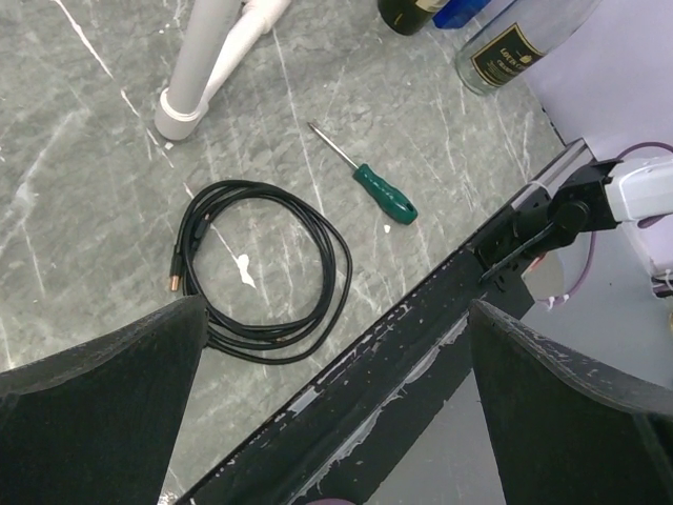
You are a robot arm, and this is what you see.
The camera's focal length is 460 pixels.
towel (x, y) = Not in the image.
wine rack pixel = No wine rack in view.
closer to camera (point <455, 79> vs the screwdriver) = The screwdriver.
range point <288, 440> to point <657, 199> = 0.439 m.
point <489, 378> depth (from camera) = 0.124 m.
